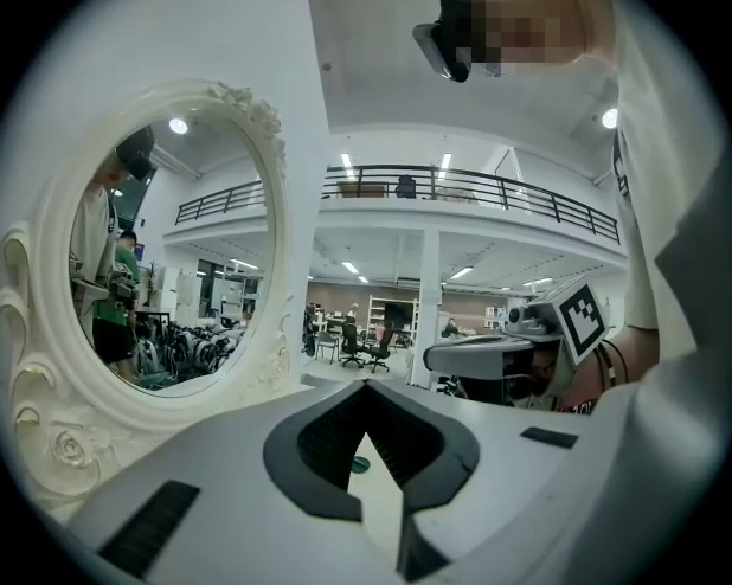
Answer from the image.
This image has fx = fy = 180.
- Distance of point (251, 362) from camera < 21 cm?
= No.
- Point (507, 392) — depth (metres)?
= 0.145
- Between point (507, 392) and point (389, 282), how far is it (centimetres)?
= 548.1
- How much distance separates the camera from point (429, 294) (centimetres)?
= 241.2
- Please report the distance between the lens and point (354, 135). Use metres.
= 3.455
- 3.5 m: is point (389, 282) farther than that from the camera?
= Yes.
